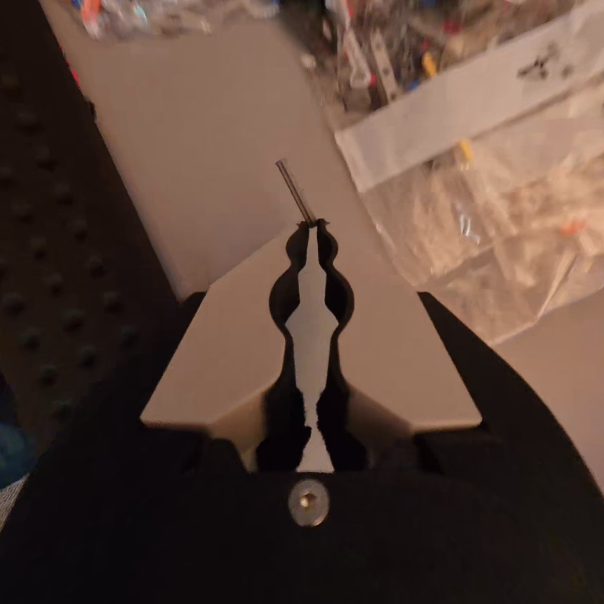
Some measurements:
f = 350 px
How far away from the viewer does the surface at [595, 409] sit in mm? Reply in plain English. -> 244mm.
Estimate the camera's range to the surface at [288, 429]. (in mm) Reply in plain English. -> Its depth is about 233mm.
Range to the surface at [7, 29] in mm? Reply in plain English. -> Roughly 180mm.
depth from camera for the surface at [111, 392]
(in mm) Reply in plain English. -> I'd say 72mm.
